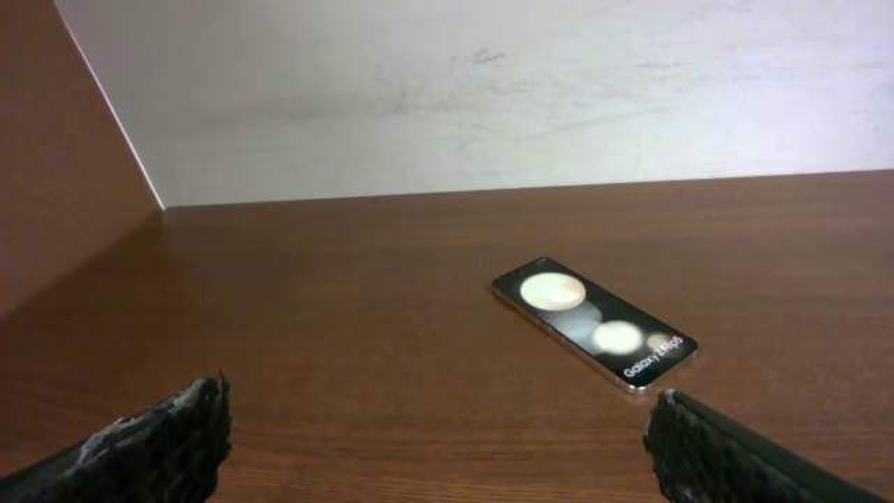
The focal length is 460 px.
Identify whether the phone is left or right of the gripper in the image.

right

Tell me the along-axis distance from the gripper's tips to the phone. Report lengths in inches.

8.3 in

